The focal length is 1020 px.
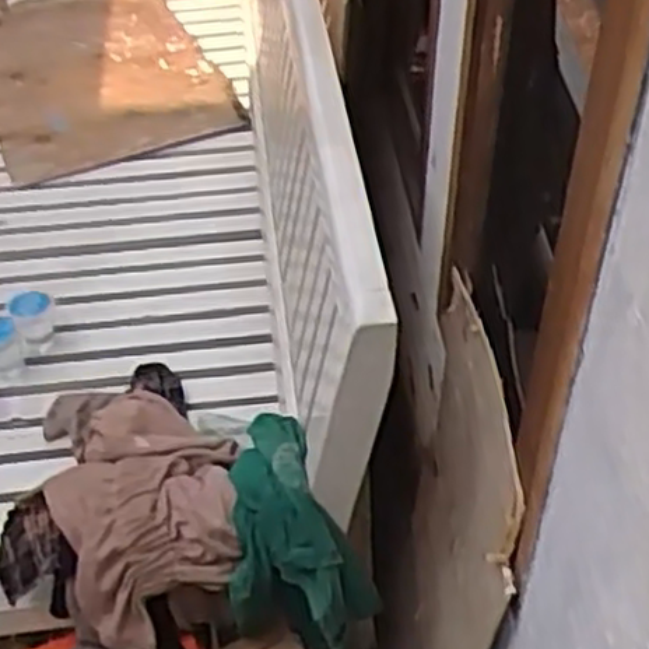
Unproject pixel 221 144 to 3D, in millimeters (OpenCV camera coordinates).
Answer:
(-216, -378, 2129)

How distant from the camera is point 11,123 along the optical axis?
2.219 metres

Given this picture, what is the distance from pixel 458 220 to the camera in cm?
130.0

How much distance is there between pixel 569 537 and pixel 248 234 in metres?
1.129

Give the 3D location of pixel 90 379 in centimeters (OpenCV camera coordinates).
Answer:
(-38.0, 8.9, 166.3)

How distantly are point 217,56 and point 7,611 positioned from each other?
1.509 m

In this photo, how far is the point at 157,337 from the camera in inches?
68.53

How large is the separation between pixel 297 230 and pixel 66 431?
597 millimetres

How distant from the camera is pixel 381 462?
165.7 centimetres

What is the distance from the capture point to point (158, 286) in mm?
1838

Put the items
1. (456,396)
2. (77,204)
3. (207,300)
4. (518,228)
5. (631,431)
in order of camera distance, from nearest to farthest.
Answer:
1. (631,431)
2. (456,396)
3. (518,228)
4. (207,300)
5. (77,204)

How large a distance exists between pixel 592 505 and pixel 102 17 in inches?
81.98

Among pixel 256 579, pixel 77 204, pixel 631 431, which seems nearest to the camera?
pixel 631 431

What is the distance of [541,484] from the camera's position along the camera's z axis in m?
0.997

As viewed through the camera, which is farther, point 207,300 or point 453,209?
point 207,300

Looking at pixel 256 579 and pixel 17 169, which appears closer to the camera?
pixel 256 579

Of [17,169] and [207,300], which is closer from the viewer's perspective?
[207,300]

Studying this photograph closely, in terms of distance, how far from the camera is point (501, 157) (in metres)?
1.561

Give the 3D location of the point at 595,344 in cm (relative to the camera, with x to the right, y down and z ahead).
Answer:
(21.3, 1.6, 79.7)

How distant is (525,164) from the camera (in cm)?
158.2

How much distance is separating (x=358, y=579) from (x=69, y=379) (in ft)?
1.948

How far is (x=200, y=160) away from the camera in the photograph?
82.70 inches

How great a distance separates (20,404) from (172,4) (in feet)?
4.817
